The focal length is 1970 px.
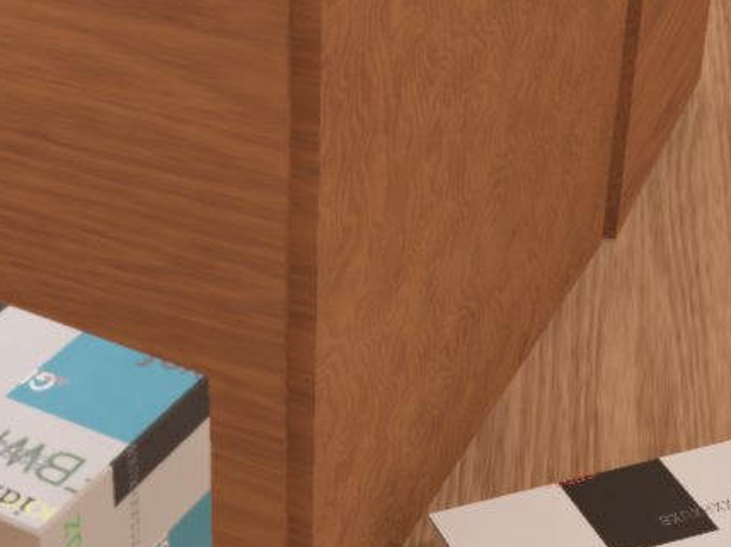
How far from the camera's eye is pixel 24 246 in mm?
574

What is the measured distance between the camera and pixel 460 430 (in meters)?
0.714

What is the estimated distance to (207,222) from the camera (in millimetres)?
541

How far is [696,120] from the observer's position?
0.948m

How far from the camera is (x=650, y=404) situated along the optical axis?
2.474ft

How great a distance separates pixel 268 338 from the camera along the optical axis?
0.553 metres

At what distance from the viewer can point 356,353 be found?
586 mm

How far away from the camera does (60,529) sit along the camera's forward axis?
36.2 centimetres

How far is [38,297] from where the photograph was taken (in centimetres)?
58.2
